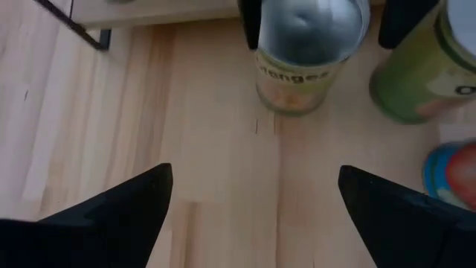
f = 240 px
From the camera's view, to reach the table can @ 313,30, which way must the green can @ 424,80 travel horizontally?
left
Picture-wise, does getting the green can @ 424,80 to the table can @ 313,30 require moving it down or up?
up
